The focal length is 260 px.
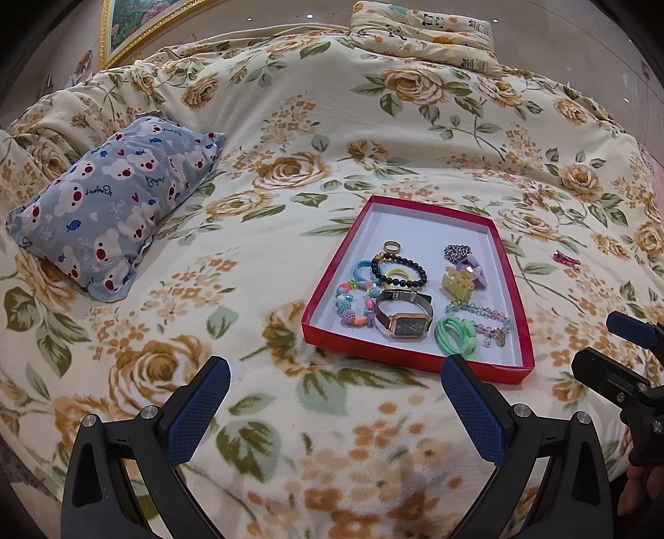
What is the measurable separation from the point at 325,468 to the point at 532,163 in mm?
803

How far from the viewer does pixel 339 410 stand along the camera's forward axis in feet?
0.567

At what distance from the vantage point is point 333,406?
0.176 metres

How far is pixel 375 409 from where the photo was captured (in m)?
0.168

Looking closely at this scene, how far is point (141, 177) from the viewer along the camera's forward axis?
1.238ft

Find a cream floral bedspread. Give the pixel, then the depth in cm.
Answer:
[290, 124], 54.4 cm

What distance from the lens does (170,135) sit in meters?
0.458

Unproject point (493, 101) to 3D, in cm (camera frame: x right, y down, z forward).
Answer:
(42.8, -49.8, 46.3)

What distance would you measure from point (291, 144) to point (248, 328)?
0.490 meters

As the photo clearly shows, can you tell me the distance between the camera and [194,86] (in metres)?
0.519

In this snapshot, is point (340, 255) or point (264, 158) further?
point (264, 158)

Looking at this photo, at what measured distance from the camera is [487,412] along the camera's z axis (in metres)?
0.066

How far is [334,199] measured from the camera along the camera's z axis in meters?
0.496

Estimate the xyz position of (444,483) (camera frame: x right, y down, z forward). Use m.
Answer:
(0.069, 0.128, 0.116)

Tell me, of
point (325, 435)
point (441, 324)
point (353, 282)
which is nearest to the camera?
point (325, 435)

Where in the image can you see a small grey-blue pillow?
(111, 207)

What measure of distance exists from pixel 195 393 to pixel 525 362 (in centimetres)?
24.7

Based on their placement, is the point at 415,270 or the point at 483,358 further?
the point at 415,270

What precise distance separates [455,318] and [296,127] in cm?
56.9
